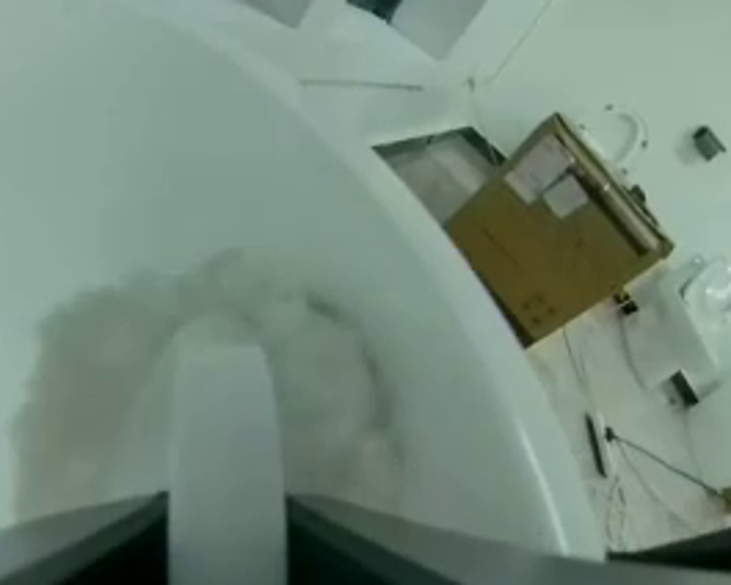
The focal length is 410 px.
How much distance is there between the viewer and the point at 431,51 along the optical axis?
1.271 m

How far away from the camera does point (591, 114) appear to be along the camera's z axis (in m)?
2.045

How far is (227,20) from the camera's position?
1.581 feet

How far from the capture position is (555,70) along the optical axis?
196.4cm

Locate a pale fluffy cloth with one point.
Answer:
(86, 387)

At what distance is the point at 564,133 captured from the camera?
110.1 centimetres

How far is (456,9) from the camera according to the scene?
118.3 centimetres

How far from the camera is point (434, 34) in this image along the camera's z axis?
1.242 meters

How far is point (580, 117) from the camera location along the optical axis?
2.069 metres
